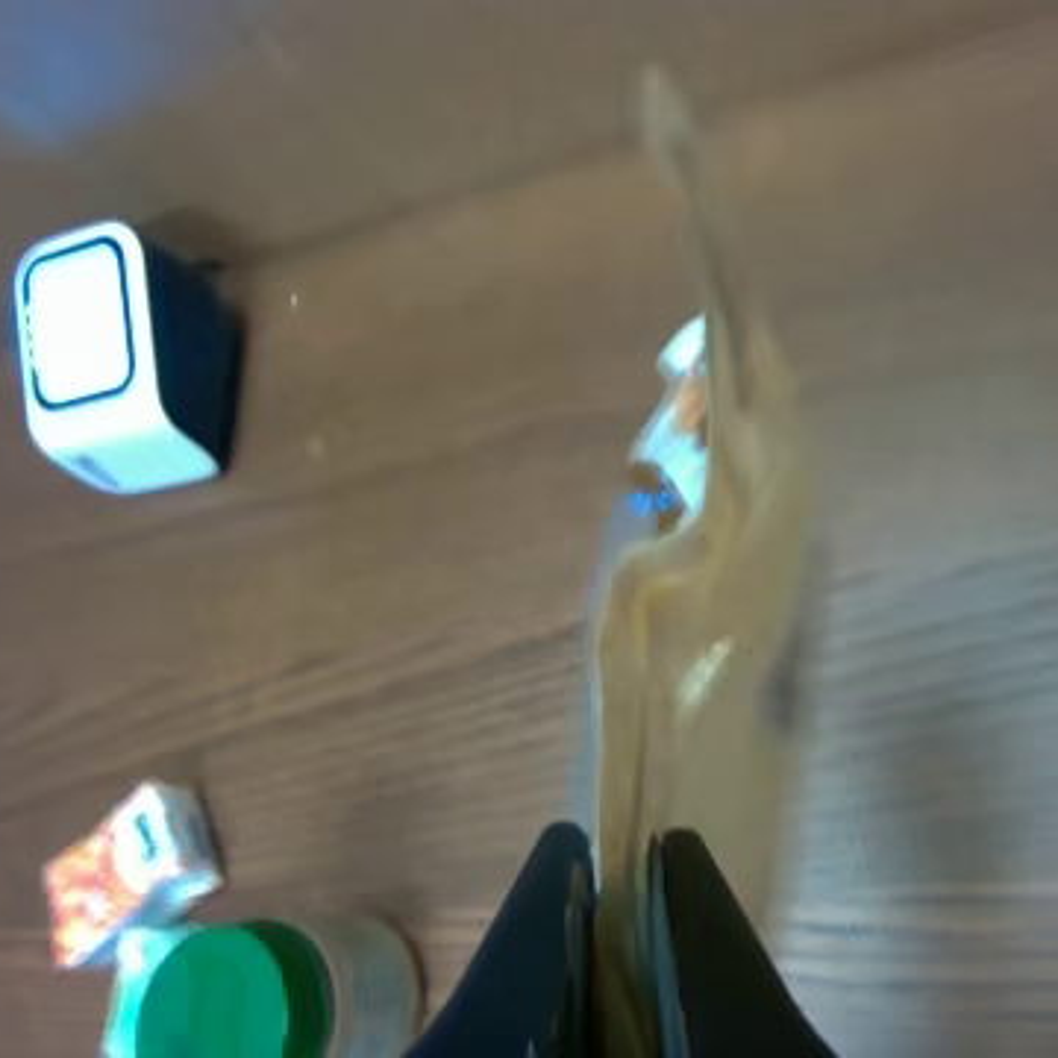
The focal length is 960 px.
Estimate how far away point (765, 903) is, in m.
0.355
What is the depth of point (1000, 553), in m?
0.366
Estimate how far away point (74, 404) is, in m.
0.492
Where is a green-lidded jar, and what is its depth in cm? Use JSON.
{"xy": [263, 988], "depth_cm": 32.5}
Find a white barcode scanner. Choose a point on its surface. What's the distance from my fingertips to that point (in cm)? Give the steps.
Where the fingertips would meet: at (648, 875), depth ≈ 9.5 cm
White barcode scanner: at (124, 321), depth ≈ 48.3 cm
Ahead = object depth - fingertip depth = 48.3 - 9.5 = 38.8 cm
Right of the fingertips ≈ -26.7 cm
Down from the fingertips ≈ -13.8 cm
Total distance = sqrt(ahead^2 + right^2 + down^2) = sqrt(38.8^2 + (-26.7)^2 + (-13.8)^2) = 49.1 cm
